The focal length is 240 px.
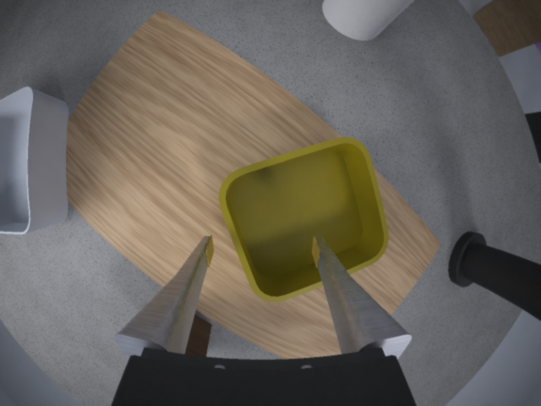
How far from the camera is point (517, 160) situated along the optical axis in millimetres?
292

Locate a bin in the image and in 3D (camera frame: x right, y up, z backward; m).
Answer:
(39,161), at (-0.241, 0.043, -0.159)

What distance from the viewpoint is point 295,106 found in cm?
23.3

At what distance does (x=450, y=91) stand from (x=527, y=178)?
0.335 metres

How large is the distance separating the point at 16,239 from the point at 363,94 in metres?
0.523

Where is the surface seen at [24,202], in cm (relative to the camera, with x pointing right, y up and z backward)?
(-34.0, 0.1, -19.8)

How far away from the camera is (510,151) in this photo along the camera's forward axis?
0.286 metres

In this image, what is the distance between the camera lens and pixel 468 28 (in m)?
0.252

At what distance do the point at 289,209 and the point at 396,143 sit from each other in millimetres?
155

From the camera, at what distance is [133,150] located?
218 mm

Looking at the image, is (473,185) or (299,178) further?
(473,185)

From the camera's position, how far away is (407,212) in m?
0.261

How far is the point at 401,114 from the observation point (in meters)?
0.249

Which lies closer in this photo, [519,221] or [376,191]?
[376,191]

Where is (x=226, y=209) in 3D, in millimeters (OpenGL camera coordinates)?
(-35, -5, -188)

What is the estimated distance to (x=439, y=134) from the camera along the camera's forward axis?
0.259m

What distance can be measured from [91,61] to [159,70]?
4.23 inches

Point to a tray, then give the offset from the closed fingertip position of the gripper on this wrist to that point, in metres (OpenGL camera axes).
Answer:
(303, 211), offset (0.039, 0.023, -0.060)
